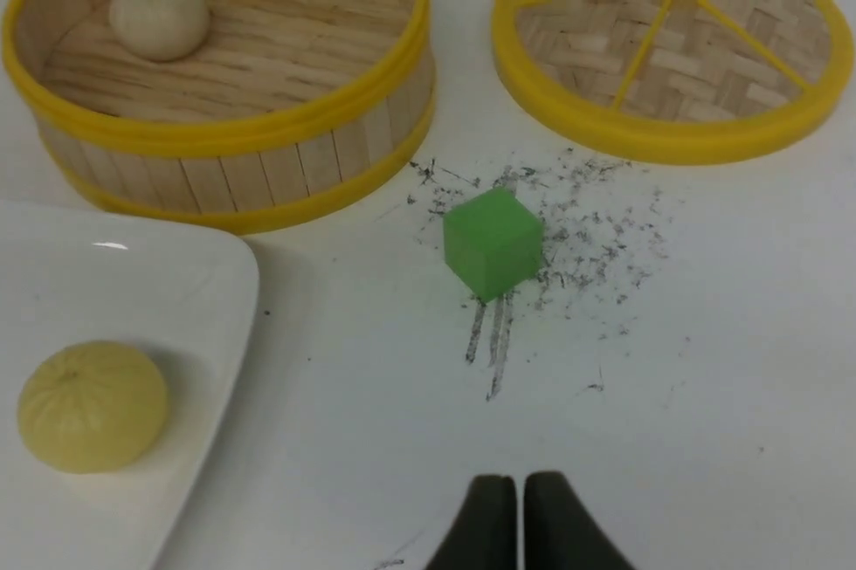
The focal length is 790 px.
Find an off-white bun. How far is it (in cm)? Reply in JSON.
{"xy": [159, 27], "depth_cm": 43.1}
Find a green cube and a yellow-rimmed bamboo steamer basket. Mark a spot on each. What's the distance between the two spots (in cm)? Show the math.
Green cube: at (493, 230), depth ≈ 36.3 cm
Yellow-rimmed bamboo steamer basket: at (237, 138), depth ≈ 36.0 cm
Gap across the image ≈ 12.3 cm
Depth gap = 36.3 - 36.0 = 0.3 cm
Total distance = sqrt(gap across the image^2 + depth gap^2) = sqrt(12.3^2 + 0.3^2) = 12.3 cm
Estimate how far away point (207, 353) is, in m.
0.35
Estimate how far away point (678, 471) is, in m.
0.33
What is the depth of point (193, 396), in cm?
33.9
